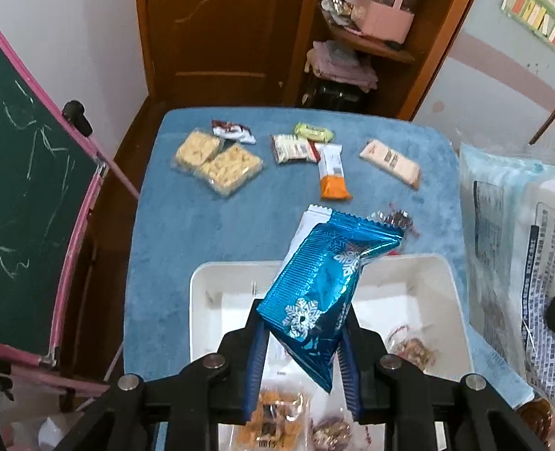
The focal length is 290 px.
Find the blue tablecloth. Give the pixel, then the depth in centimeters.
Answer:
[216, 219], 42.0 centimeters

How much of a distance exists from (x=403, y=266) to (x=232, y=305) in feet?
0.759

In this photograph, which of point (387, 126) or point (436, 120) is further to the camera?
point (436, 120)

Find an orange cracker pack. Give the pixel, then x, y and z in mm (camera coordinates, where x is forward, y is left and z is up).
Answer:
(274,432), at (248, 7, -222)

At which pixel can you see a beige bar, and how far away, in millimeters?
(390, 162), 509 millimeters

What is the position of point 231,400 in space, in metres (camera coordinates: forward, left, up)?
(0.067, 0.013, -0.048)

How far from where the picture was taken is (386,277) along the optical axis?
0.365 m

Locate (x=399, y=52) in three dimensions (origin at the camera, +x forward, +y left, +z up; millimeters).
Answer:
(815, -424, 628)

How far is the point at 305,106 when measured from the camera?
1377 mm

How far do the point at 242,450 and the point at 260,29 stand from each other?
64.15 inches

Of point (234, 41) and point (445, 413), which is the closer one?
point (445, 413)

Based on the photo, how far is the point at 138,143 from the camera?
1.385 meters

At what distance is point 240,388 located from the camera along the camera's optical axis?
71mm

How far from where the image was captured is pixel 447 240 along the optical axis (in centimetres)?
44.6

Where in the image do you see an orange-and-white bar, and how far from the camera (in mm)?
(332, 173), 469 mm

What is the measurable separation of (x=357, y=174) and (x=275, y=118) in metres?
0.205

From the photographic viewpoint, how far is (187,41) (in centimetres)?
127.2

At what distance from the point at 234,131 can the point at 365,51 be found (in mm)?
653

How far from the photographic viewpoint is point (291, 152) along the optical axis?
0.486 m

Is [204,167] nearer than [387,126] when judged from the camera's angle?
Yes

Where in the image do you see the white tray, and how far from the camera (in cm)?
(207, 293), 32.8 cm

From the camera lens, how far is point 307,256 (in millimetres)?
113
